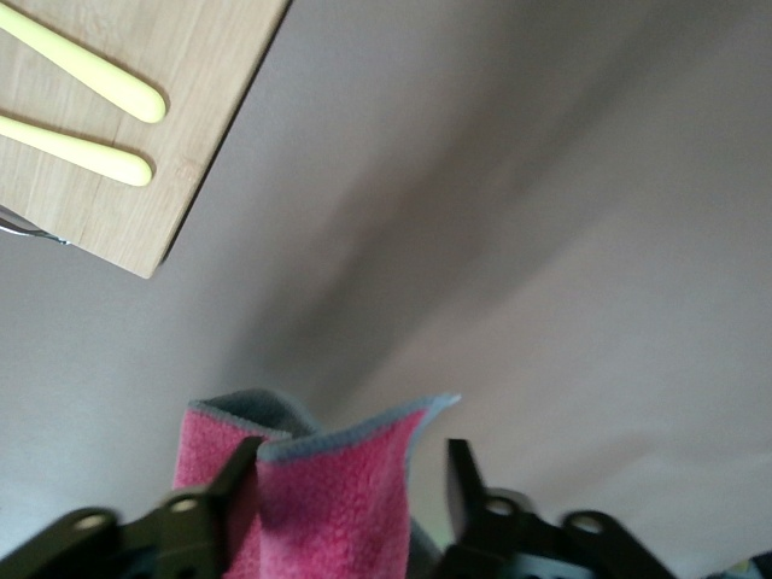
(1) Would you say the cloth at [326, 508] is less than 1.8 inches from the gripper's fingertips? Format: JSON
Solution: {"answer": true}
